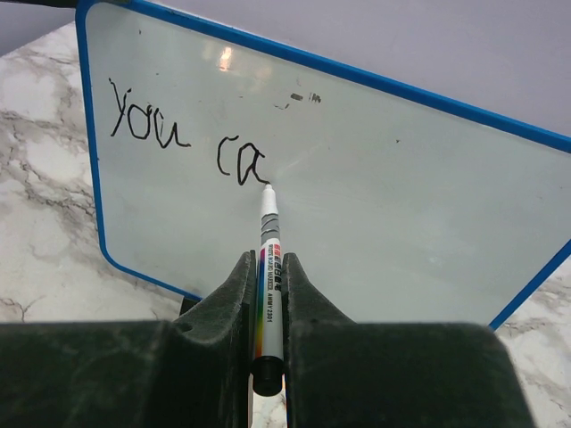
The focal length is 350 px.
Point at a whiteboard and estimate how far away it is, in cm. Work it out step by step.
Position in the image: (423, 213)
Opposite edges: (87, 123), (552, 270)
Apparent span = √((552 - 87)² + (270 - 123)²) = 488 px
Physical span ≈ 29.6 cm
Distance from the camera = focal length · physical span / apparent span = 350 · 29.6 / 488 = 21.2 cm
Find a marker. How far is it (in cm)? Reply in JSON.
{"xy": [268, 338], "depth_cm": 9.8}
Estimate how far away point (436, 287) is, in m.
0.223
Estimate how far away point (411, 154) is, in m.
0.183
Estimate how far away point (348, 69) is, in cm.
16.9
